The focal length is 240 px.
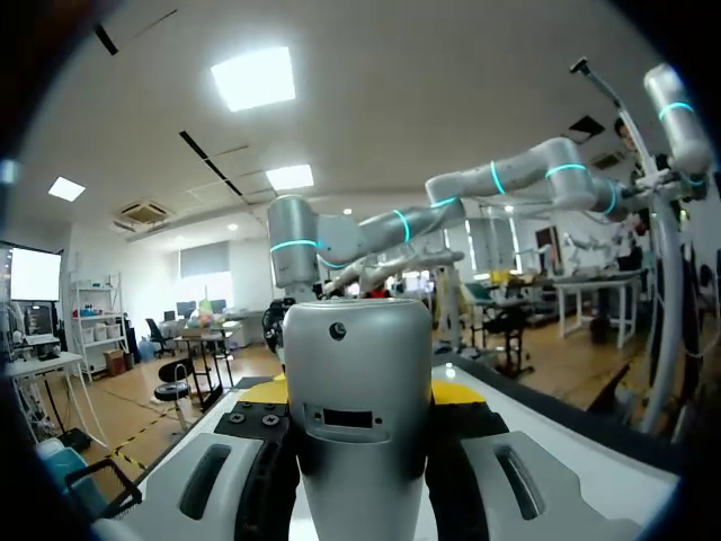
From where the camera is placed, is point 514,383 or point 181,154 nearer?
point 514,383

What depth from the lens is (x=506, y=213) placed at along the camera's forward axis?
4406 millimetres

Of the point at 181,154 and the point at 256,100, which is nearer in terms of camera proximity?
the point at 256,100

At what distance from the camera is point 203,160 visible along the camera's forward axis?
2.028 m

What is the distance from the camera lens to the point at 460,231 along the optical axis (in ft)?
16.843

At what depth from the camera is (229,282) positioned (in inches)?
176.78

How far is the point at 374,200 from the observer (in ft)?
13.416

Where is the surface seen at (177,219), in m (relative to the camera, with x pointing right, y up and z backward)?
(-3.518, 1.111, -3.325)

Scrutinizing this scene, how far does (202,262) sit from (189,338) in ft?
11.570

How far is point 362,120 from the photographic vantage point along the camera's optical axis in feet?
6.673

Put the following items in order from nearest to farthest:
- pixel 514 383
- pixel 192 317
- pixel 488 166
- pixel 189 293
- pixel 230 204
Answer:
pixel 514 383, pixel 488 166, pixel 192 317, pixel 230 204, pixel 189 293

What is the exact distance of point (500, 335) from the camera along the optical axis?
3.050 meters

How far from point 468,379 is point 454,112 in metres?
2.501

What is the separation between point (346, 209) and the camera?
437.3 cm

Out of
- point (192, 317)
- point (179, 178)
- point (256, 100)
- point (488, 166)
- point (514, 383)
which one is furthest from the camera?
point (179, 178)

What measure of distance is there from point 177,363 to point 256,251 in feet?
12.728

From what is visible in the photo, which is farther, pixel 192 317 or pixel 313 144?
pixel 313 144

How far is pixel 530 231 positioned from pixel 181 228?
7.235 metres

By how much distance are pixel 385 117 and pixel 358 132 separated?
359 millimetres

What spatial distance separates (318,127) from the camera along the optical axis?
2063 mm

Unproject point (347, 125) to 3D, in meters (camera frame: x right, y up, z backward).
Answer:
(-0.192, 1.580, -2.098)

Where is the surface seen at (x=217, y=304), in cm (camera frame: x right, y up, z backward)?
(-315.3, -55.6, -436.9)

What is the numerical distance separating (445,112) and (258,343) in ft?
17.387
